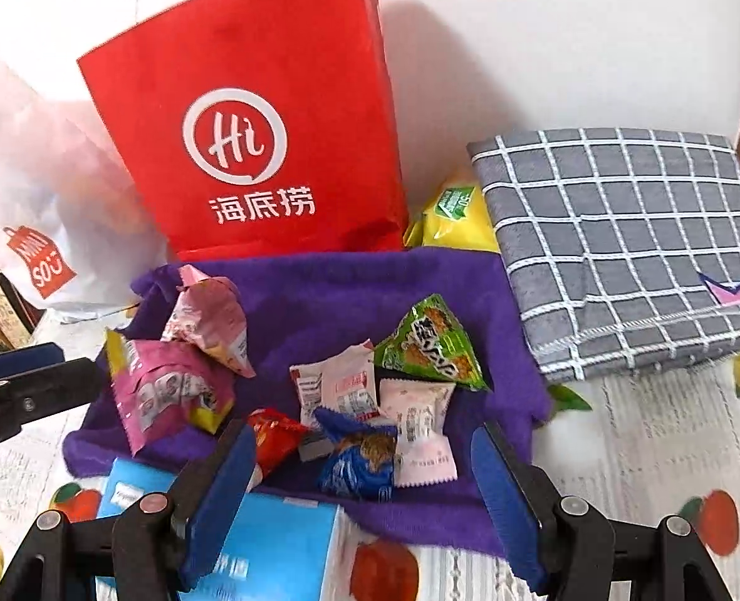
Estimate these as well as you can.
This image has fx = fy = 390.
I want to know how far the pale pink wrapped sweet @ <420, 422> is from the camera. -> 22.7 centimeters or so.
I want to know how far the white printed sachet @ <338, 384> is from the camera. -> 25.4 centimeters or so.
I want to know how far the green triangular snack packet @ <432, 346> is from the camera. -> 24.6 centimeters or so.
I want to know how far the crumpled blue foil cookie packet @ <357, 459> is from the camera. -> 21.0 centimeters or so.
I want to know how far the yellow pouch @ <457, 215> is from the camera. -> 32.5 centimeters or so.
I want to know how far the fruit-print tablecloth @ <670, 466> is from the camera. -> 19.2 centimeters or so.
